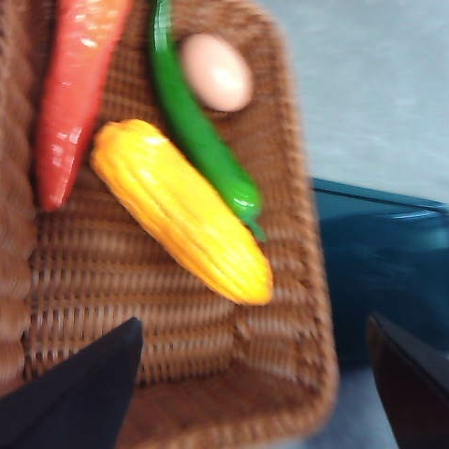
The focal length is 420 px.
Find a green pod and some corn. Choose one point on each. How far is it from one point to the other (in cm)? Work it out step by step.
Green pod: at (194, 131), depth ~ 29.3 cm
Corn: at (172, 201), depth ~ 24.6 cm
Difference in the image plane ~ 5.1 cm
Depth difference = 29.3 - 24.6 = 4.7 cm
Distance = sqrt(difference in the image plane**2 + depth difference**2) = sqrt(5.1**2 + 4.7**2) = 6.9 cm
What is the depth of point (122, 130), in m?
0.244
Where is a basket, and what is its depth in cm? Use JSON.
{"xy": [233, 374], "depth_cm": 27.8}
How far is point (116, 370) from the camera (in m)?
0.104
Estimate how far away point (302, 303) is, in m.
0.282
